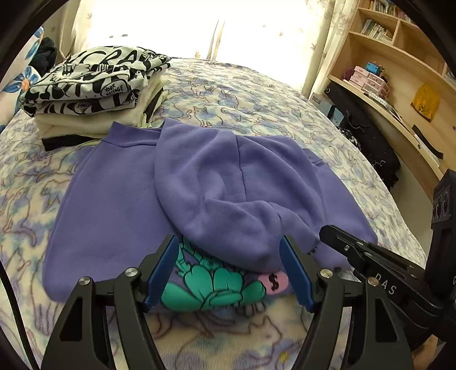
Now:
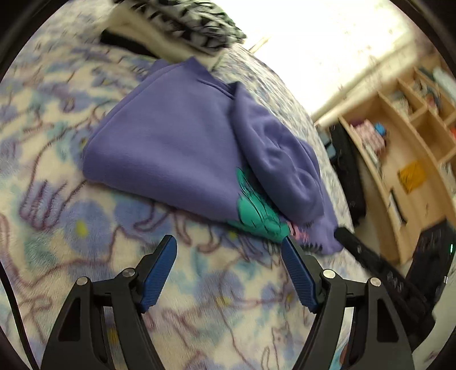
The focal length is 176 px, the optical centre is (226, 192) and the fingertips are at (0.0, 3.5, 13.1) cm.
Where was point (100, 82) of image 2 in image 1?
[47, 203]
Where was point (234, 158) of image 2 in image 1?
[167, 233]
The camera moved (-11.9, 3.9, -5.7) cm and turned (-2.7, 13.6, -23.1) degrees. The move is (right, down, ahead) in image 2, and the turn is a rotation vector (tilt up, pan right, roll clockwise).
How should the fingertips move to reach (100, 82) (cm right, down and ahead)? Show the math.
Match in image 1: (47, 203)
Lens distortion: too large to triangulate
Depth ~ 14.3 cm
Right of the camera ~ -15.9 cm
Down from the camera ~ -13.9 cm
Offset = (right, down, depth) - fingertips = (-15.9, -13.9, 14.3) - (0.0, 3.5, 13.1) = (-15.9, -17.4, 1.2) cm
Is that point where the fingertips would close? no
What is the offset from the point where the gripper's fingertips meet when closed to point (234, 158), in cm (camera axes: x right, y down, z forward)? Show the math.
Match in image 1: (167, 233)
Lens distortion: small
Without the rotation = (167, 233) rotated by (2.7, -13.6, 23.1) degrees = (105, 191)
Parallax in x = 105 - 234 = -129 px
Pixels from centre = 105 - 226 = -121 px
Depth = (focal length * move right - pixels from centre * move ahead) / parallax = (176 * (-11.9) - (-121) * (-5.7)) / (-129) = (-2094.4 - 689.7) / (-129) = -2784.1 / (-129) = 21.6 cm
Right of the camera ~ 1.0 cm
Down from the camera ~ -4.4 cm
Offset = (right, down, depth) - fingertips = (1.0, -4.4, 21.6) - (0.0, 3.5, 13.1) = (1.0, -7.9, 8.5) cm
Is that point where the fingertips would close? no
